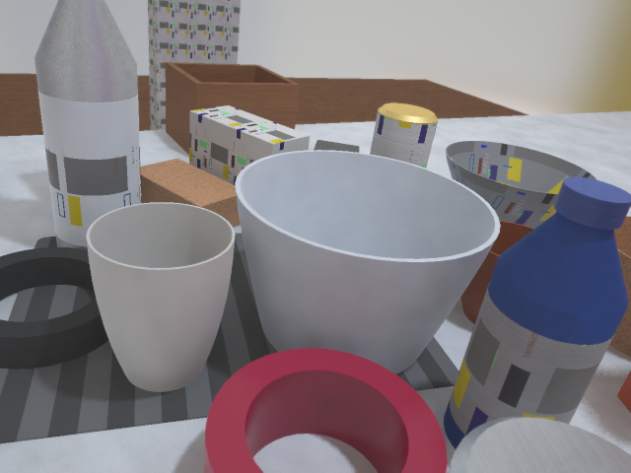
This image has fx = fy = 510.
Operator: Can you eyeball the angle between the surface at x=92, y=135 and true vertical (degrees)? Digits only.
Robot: 0
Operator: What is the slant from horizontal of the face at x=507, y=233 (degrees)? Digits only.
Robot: 89
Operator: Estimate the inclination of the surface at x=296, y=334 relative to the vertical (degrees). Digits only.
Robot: 14
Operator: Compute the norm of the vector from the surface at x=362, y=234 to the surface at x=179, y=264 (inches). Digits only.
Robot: 6.4
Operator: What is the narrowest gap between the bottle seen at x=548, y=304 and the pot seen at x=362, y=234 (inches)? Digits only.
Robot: 0.5
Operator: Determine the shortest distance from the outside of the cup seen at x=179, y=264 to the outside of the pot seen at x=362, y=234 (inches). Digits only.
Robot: 0.4
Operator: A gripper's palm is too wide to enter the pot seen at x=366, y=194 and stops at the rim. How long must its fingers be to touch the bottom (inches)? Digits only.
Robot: 3.8
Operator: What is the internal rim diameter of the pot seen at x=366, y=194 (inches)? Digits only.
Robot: 6.5
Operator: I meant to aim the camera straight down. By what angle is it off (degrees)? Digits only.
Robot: 63
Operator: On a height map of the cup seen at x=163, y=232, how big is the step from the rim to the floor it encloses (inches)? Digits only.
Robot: 3.4
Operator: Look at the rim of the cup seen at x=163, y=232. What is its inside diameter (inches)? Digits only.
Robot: 2.9
